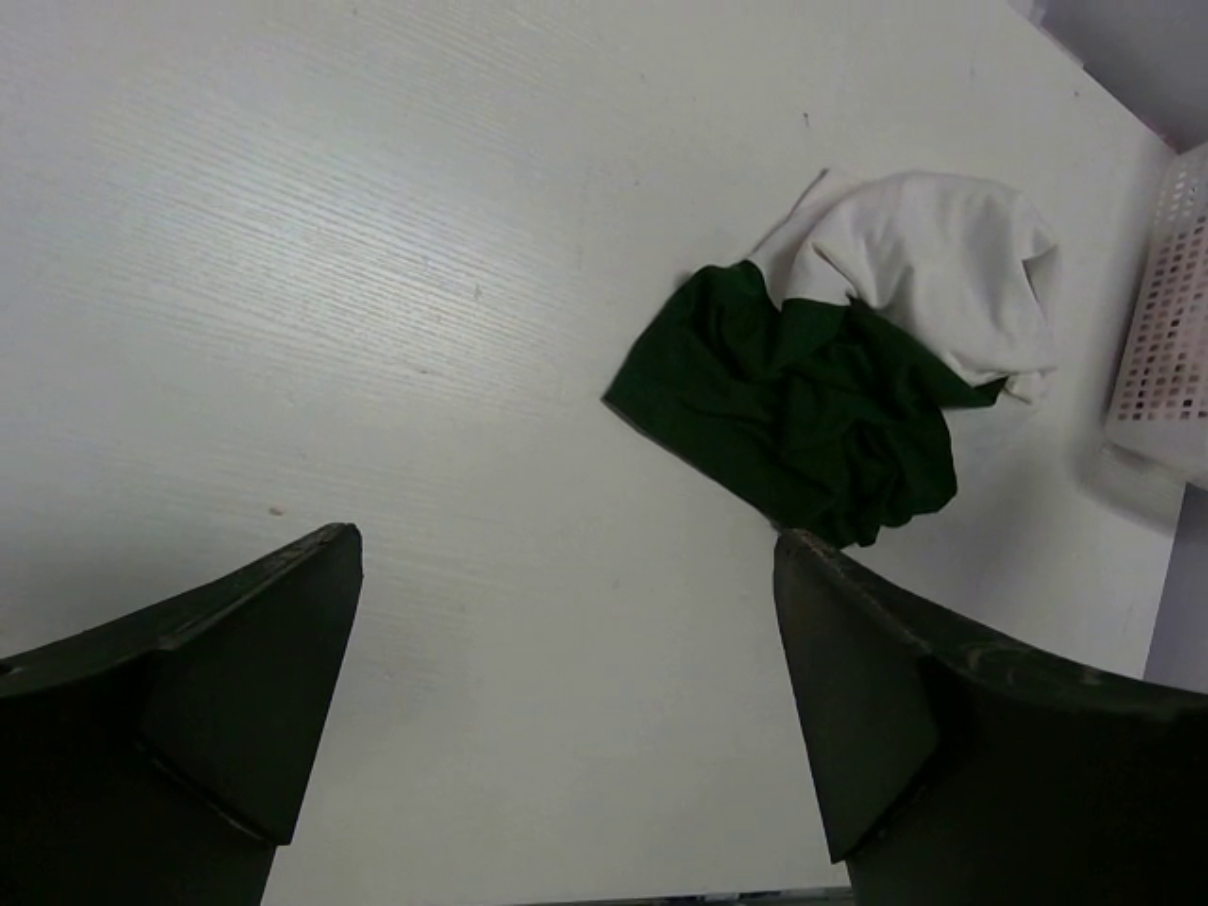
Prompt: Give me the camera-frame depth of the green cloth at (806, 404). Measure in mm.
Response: 464 mm

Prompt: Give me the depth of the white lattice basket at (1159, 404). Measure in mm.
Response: 619 mm

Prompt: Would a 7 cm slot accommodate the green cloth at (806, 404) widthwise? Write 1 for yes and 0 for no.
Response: 0

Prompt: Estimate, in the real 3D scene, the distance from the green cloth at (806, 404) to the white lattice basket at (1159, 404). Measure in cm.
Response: 38.0 cm

